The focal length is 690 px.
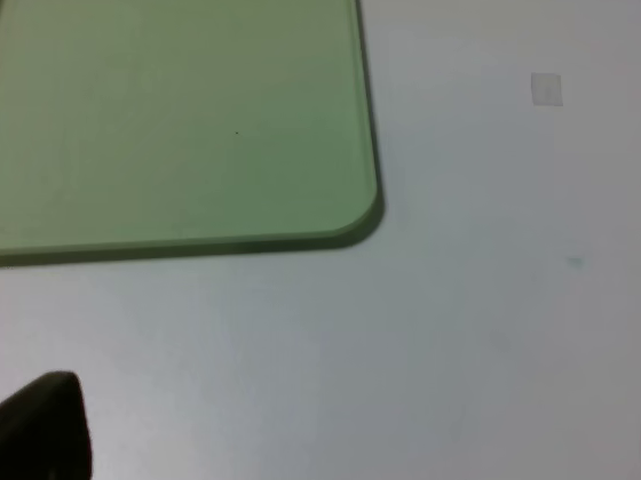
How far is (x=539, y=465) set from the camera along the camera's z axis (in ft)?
1.147

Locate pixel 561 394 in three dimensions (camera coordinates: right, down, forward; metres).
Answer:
(0.127, 0.082, 0.368)

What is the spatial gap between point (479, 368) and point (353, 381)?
2.69 inches

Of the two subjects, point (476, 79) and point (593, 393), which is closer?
point (593, 393)

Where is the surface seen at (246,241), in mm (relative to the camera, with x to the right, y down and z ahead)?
(-44, 1, 415)

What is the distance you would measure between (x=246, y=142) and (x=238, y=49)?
0.277 ft

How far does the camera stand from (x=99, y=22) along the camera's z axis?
20.17 inches

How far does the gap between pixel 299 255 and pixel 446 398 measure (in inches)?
4.65

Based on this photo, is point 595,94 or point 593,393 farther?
point 595,94

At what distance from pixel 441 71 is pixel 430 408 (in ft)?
0.794

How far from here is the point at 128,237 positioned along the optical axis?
1.372ft

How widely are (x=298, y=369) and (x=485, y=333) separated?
106 mm

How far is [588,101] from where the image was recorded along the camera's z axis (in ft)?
1.548

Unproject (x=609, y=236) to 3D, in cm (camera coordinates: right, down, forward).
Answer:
(17.3, -0.2, 41.8)

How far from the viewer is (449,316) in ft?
1.286

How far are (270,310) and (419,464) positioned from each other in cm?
11.6

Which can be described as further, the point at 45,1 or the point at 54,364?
the point at 45,1

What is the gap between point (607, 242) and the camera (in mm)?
415

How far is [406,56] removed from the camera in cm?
49.6

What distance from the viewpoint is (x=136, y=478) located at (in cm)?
34.9

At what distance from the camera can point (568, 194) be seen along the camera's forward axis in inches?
17.04
